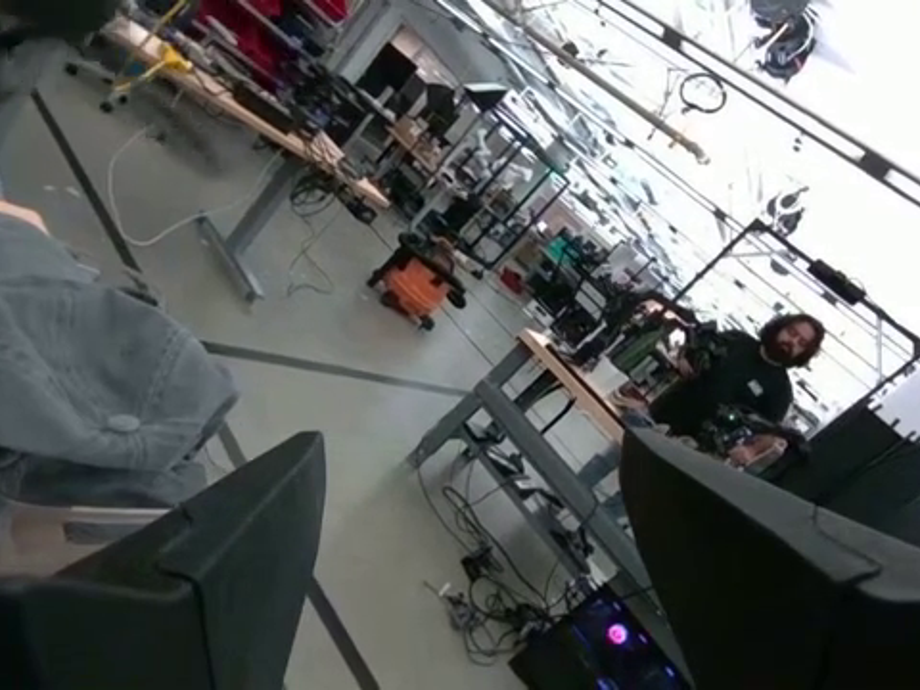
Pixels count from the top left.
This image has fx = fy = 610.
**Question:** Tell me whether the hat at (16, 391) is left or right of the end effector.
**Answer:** That's left.

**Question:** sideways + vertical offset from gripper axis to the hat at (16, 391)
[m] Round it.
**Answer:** Go 0.19 meters left and 0.06 meters down.

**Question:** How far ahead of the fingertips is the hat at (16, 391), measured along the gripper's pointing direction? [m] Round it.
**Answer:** 0.15 meters or so.

